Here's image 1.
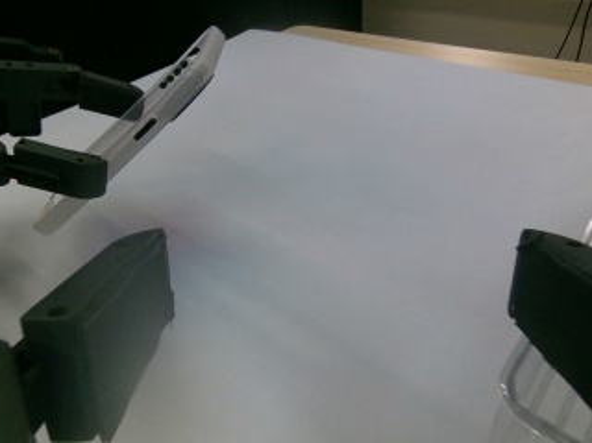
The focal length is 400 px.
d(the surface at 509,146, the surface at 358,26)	125.8 cm
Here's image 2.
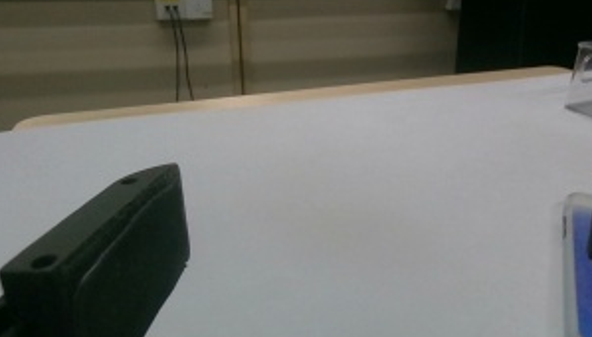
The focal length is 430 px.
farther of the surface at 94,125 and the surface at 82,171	The surface at 94,125
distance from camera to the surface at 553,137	38.5 cm
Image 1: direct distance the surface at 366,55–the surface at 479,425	43.1 cm
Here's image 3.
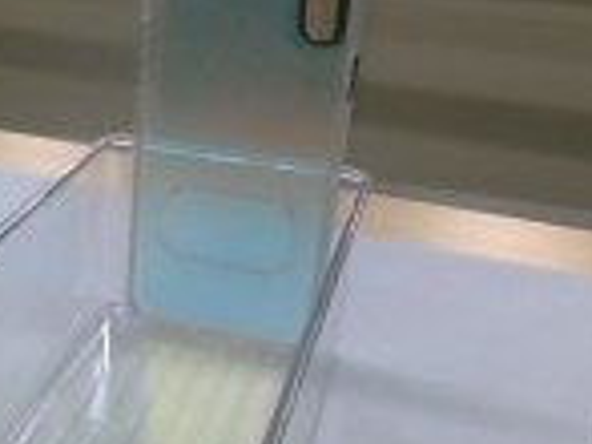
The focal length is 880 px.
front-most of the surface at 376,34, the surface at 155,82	The surface at 155,82
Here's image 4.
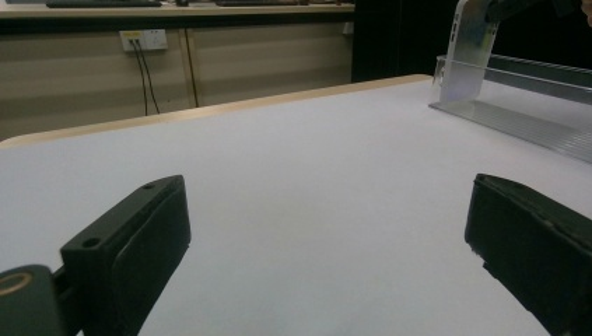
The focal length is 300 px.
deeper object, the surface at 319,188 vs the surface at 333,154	The surface at 333,154
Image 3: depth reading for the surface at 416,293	39.0 cm
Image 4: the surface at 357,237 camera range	22.4 cm
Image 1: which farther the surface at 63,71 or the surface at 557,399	The surface at 63,71
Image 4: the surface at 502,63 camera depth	43.6 cm
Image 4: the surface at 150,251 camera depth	7.2 cm
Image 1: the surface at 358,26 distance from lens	139.8 cm
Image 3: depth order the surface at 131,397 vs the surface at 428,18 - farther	The surface at 428,18
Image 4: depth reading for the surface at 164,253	7.9 cm
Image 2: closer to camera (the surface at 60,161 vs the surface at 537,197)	The surface at 537,197
